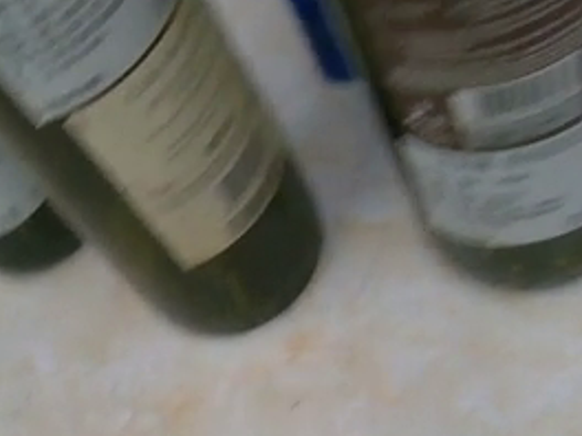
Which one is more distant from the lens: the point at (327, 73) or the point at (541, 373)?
the point at (327, 73)
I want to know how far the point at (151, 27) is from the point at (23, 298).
18.4 cm
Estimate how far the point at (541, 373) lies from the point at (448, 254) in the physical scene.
4.7 cm
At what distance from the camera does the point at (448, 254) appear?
31.1 cm
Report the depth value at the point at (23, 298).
39.0 cm
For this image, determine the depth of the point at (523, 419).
29.6 cm
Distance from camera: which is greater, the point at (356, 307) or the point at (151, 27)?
the point at (356, 307)
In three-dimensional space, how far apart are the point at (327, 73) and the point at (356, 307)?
10.5 cm
